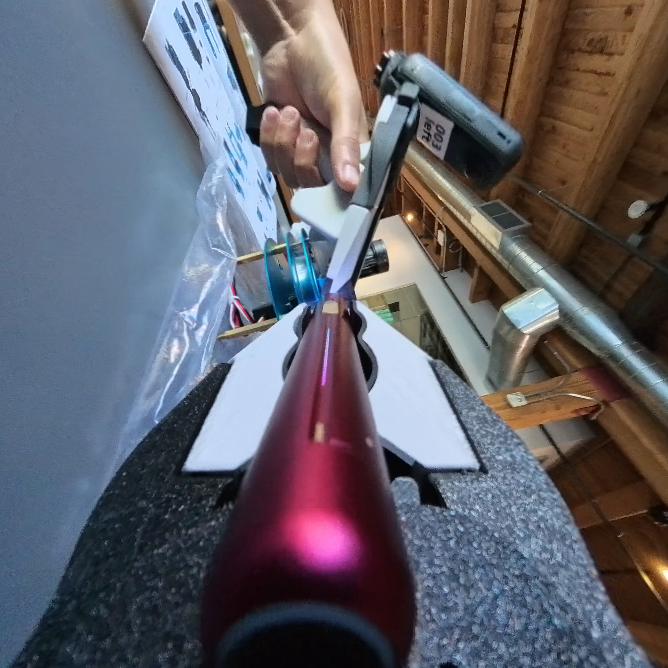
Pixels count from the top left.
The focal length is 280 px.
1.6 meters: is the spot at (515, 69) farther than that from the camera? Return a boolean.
true

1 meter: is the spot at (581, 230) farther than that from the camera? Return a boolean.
true

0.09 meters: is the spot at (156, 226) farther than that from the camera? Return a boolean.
true

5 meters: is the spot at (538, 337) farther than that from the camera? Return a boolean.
false

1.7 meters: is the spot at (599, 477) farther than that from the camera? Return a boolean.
true

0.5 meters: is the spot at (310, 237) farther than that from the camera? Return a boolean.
false

